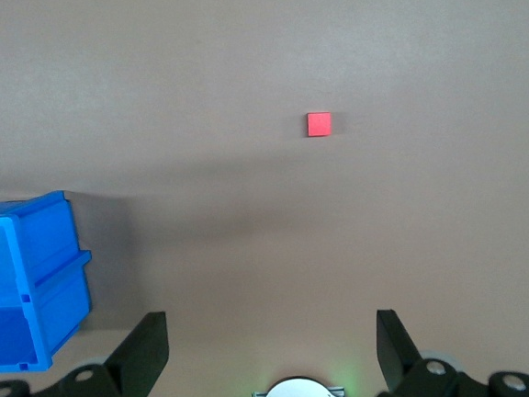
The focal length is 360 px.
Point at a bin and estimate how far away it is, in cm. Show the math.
Location: (42, 277)
Opposite edges: (45, 195), (45, 370)
Span in the image = 370 - 195 = 175 px
Real span ~ 27.3 cm
Distance = focal length * real span / span in the image = 360 * 27.3 / 175 = 56.2 cm
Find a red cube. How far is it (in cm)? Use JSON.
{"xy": [319, 124], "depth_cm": 55.8}
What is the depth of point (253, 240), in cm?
64.2
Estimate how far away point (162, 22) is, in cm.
55.6
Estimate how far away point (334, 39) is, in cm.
55.8
